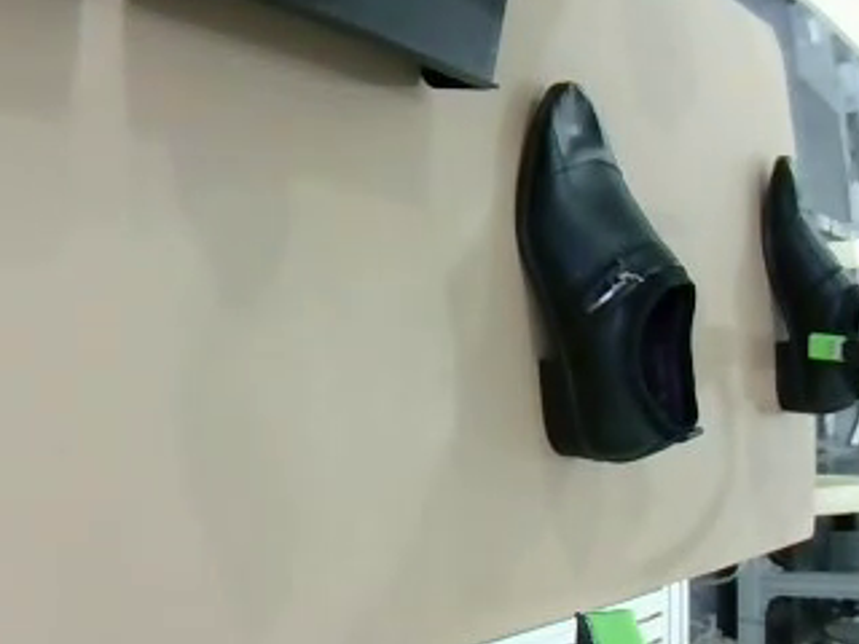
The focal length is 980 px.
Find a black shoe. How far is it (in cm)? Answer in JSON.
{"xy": [618, 301], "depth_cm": 61.3}
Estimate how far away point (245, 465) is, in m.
0.505
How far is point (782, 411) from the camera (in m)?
0.947
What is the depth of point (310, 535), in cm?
53.1
